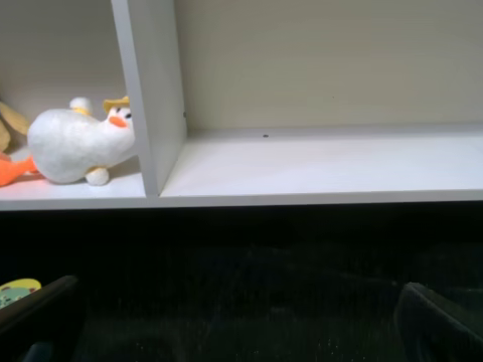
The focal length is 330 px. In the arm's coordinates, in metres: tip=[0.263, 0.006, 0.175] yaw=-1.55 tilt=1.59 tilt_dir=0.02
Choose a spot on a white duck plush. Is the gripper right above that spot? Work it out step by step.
White duck plush: at (77, 145)
Where the gripper would land: below the picture
Gap right in the picture ~ -0.170 m
Gap up in the picture ~ 0.236 m
Picture right, in the arm's axes = (cos(yaw), sin(yaw)) = (cos(-1.55), sin(-1.55)) = (0.021, -1.000)
Picture up, in the arm's axes = (-sin(yaw), cos(yaw)) = (1.000, 0.021)
Move = gap right * picture right + gap up * picture up = -0.170 * (0.021, -1.000) + 0.236 * (1.000, 0.021) = (0.232, 0.175) m
Target = tip + move = (0.263, 0.006) + (0.232, 0.175) = (0.495, 0.181) m
Length of the move = sqrt(0.232**2 + 0.175**2) = 0.291 m
Lined up (within 0.02 m)? 0.291 >= 0.02, so no
